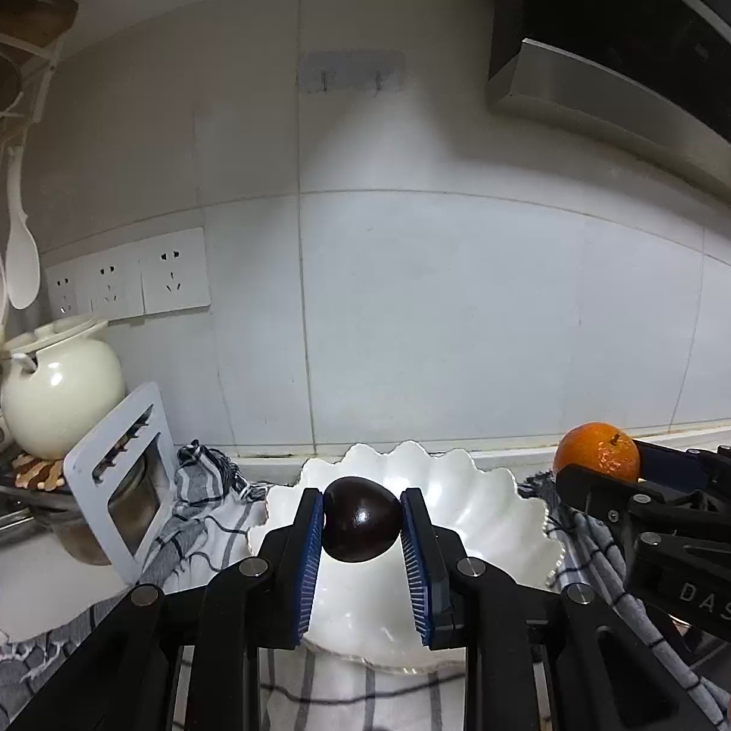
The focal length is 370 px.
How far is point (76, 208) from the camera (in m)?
0.305
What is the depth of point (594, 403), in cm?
44.3
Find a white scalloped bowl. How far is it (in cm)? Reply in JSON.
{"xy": [491, 512], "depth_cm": 37.7}
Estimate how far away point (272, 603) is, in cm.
6.9
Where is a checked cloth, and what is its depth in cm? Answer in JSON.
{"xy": [341, 703], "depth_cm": 21.5}
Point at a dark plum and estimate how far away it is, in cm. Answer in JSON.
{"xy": [360, 518], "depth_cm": 11.1}
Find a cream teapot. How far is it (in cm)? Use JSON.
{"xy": [62, 388], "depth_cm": 26.3}
